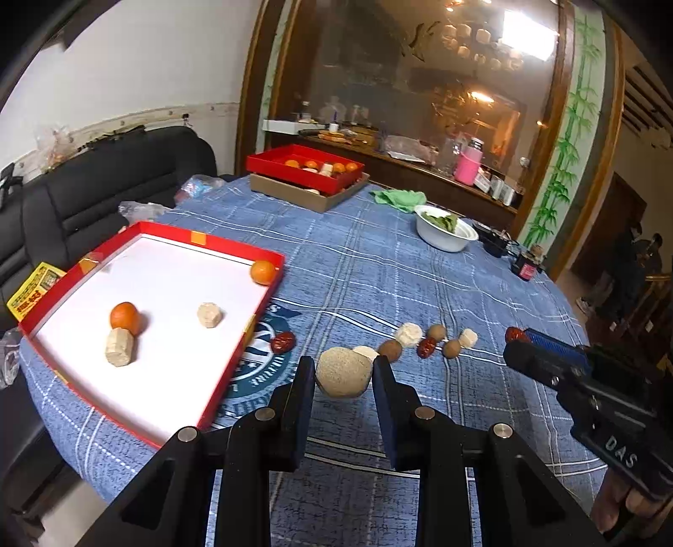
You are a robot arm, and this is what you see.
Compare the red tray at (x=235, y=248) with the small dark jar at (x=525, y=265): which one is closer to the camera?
The red tray

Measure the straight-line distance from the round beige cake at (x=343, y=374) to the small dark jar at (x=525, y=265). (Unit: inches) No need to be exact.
23 in

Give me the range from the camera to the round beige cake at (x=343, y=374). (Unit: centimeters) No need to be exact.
11 cm

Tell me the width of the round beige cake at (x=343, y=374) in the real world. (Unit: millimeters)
25 mm

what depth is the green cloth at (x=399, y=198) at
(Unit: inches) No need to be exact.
26 in

